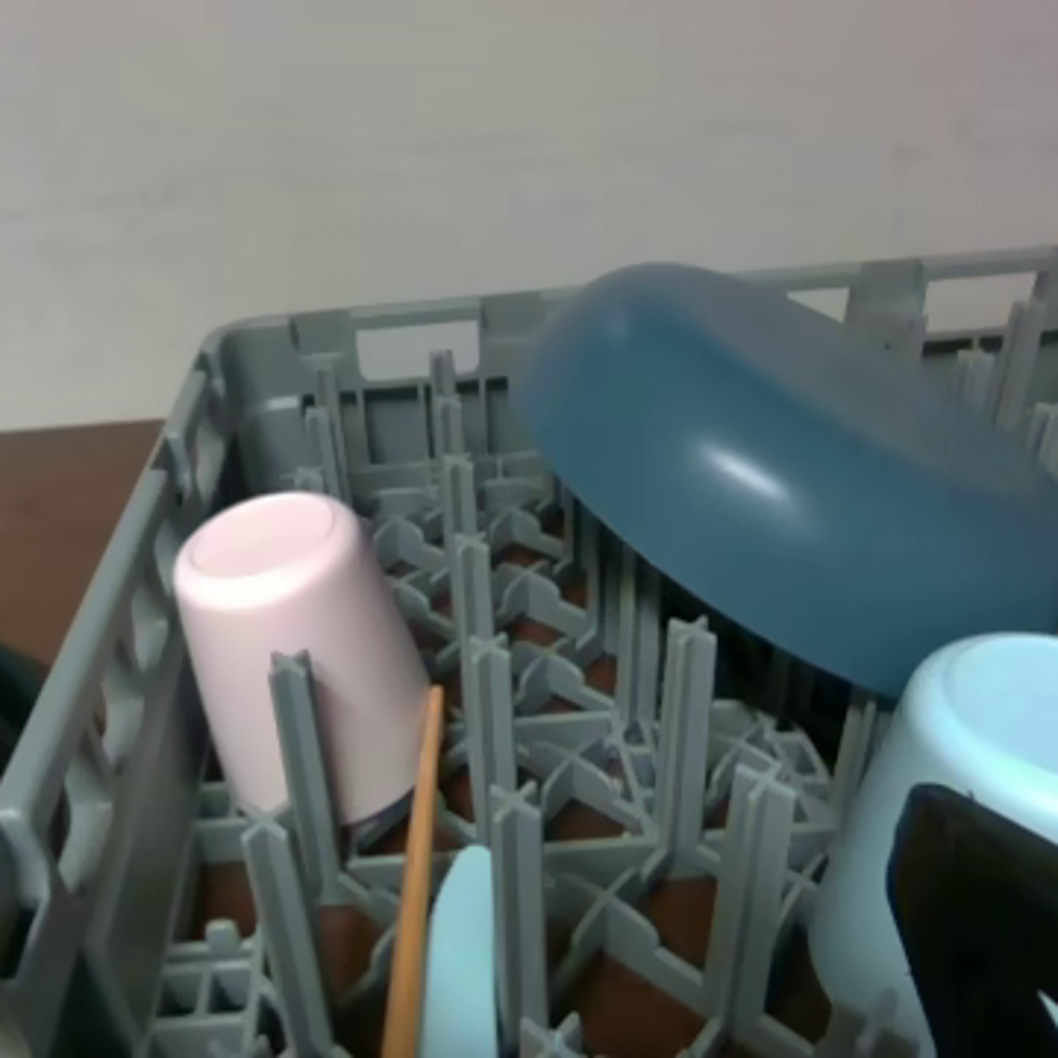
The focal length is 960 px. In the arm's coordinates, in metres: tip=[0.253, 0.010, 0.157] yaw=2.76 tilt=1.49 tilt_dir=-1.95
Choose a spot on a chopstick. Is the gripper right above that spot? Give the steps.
Chopstick: at (418, 877)
Where the gripper would land: below the image
Gap right in the image: about -0.011 m
Gap up in the image: about 0.109 m
Image right, in the arm's axes = (cos(yaw), sin(yaw)) = (cos(2.76), sin(2.76)) = (-0.928, 0.372)
Image up, in the arm's axes = (-sin(yaw), cos(yaw)) = (-0.372, -0.928)
Move = gap right * image right + gap up * image up = -0.011 * (-0.928, 0.372) + 0.109 * (-0.372, -0.928) = (-0.030, -0.105) m
Target = tip + move = (0.253, 0.010) + (-0.030, -0.105) = (0.223, -0.095) m
Length of the move = sqrt((-0.030)^2 + (-0.105)^2) = 0.109 m
Lined up (within 0.02 m)? 0.109 >= 0.02, so no
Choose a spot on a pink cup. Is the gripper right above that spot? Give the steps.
Pink cup: at (280, 586)
Where the gripper would land: below the image
Gap right in the image: about -0.041 m
Gap up in the image: about 0.154 m
Image right, in the arm's axes = (cos(yaw), sin(yaw)) = (cos(2.76), sin(2.76)) = (-0.928, 0.372)
Image up, in the arm's axes = (-sin(yaw), cos(yaw)) = (-0.372, -0.928)
Move = gap right * image right + gap up * image up = -0.041 * (-0.928, 0.372) + 0.154 * (-0.372, -0.928) = (-0.019, -0.158) m
Target = tip + move = (0.253, 0.010) + (-0.019, -0.158) = (0.234, -0.148) m
Length of the move = sqrt((-0.019)^2 + (-0.158)^2) = 0.159 m
Lined up (within 0.02 m)? 0.159 >= 0.02, so no
